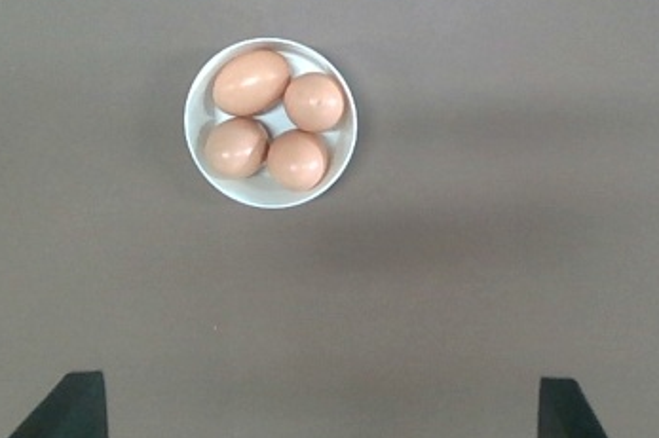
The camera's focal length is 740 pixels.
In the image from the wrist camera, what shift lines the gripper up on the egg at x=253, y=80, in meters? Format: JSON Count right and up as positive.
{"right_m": -0.072, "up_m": 0.051}
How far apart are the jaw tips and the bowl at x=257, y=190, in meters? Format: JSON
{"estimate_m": 0.364}
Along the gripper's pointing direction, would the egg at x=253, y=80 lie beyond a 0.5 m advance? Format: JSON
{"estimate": false}
